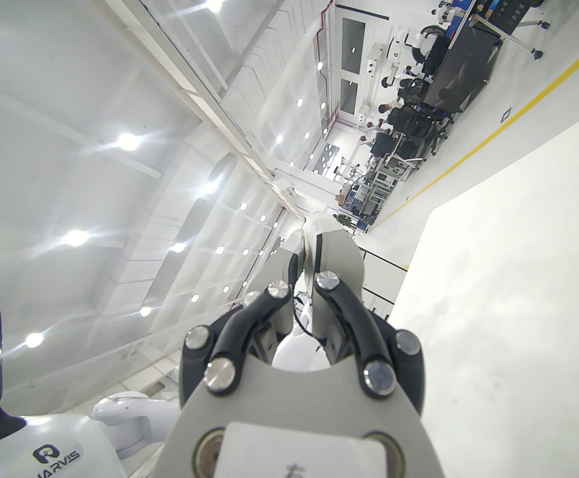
does the camera sit more than 1000 cm from pixel (296, 72)
Yes or no?
No.
Which is closest to the camera between pixel (303, 23) and pixel (343, 154)?
Pixel (303, 23).
Taking depth into account, what's the distance between pixel (343, 154) and pixel (114, 28), in centimetres?
589 cm.
For this image, determine the depth of pixel (114, 28). [centimetres]
198 cm.
Tell me the distance from the viewpoint to pixel (79, 177). [centimetres]
239 cm.
How far apart are pixel (303, 23) and pixel (296, 72) in real space, point to point, in centimetres?
95 cm.
